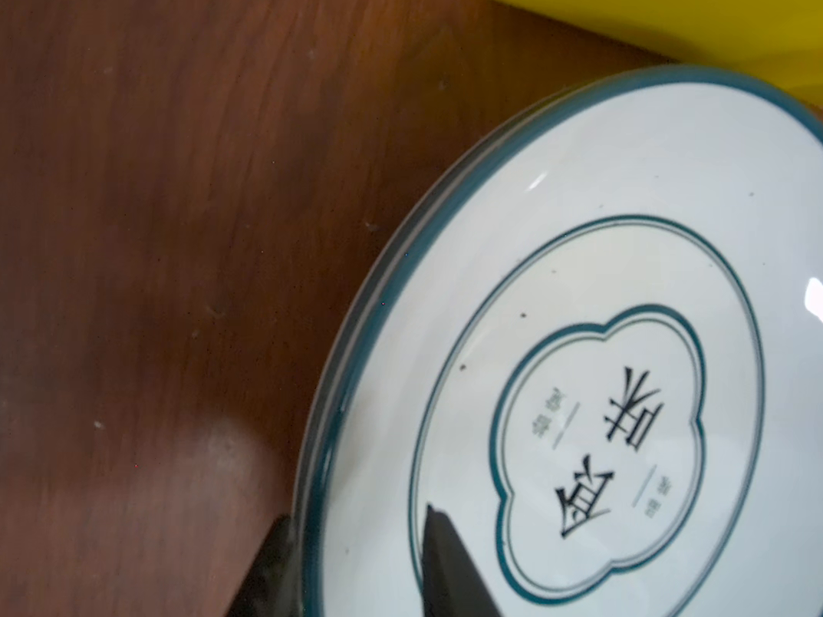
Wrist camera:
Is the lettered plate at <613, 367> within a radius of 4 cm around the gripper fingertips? No.
